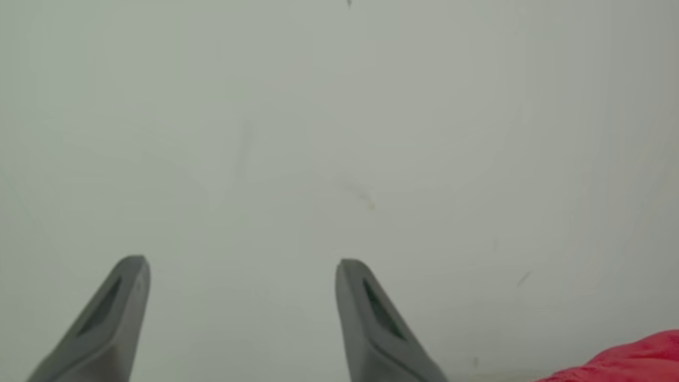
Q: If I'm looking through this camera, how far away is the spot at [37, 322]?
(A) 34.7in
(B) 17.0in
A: B
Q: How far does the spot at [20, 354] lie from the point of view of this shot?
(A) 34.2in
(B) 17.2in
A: B
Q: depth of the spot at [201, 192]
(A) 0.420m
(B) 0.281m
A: A
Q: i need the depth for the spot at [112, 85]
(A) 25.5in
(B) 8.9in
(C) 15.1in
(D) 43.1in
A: C
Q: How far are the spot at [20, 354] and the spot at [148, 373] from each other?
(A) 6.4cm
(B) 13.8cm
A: B
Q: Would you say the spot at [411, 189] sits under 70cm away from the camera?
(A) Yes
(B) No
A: A
